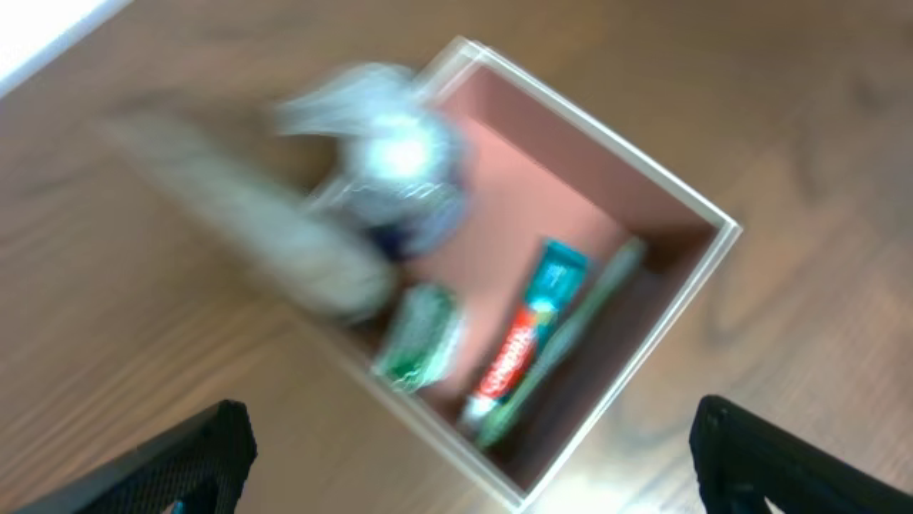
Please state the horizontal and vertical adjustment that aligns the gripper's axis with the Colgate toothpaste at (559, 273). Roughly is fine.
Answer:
right by 7 centimeters and down by 8 centimeters
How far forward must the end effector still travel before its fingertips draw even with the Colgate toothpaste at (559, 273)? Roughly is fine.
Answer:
21 centimeters
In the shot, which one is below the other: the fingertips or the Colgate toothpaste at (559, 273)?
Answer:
the fingertips
